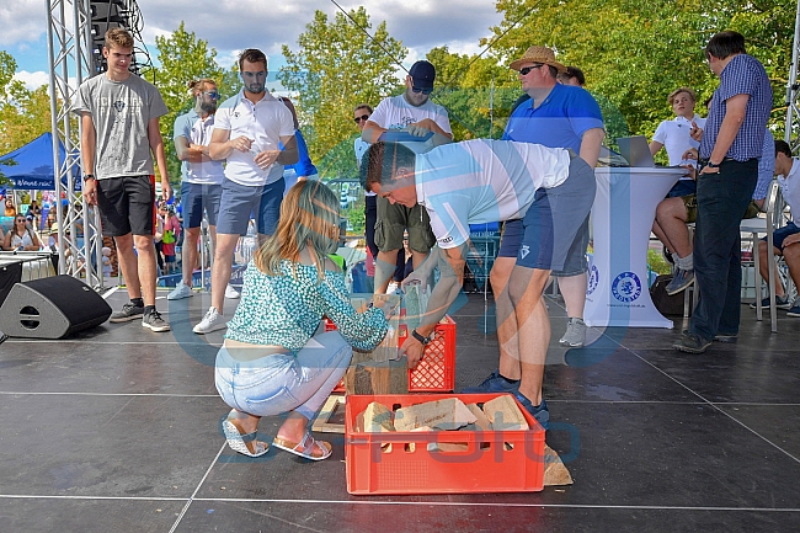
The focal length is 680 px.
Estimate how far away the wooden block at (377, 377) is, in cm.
323.8
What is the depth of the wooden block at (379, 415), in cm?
255.8
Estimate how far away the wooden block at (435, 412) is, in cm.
252.5
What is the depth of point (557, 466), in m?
2.389
